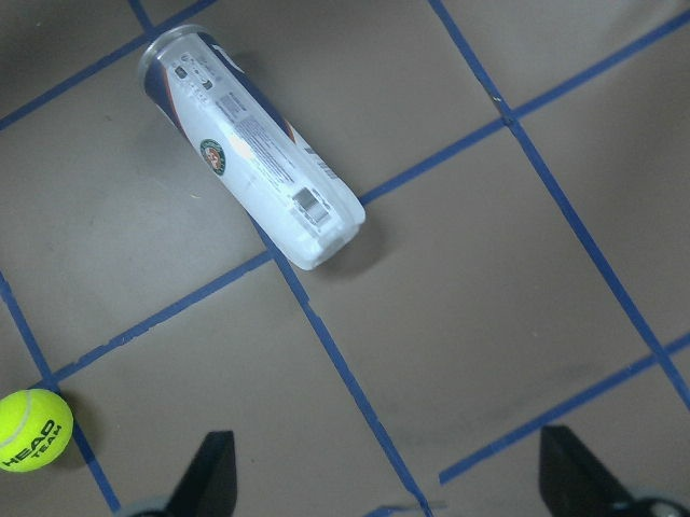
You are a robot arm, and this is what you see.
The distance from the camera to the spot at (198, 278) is 451 millimetres.
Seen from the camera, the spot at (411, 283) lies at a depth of 440 millimetres.
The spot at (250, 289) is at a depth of 448 millimetres.
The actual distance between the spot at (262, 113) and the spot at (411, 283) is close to 189 millimetres.
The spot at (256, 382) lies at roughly 441 millimetres from the camera.
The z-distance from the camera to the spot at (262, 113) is 392 millimetres.
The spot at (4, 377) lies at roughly 455 millimetres from the camera.
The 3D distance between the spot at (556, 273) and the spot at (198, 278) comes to 315 millimetres.
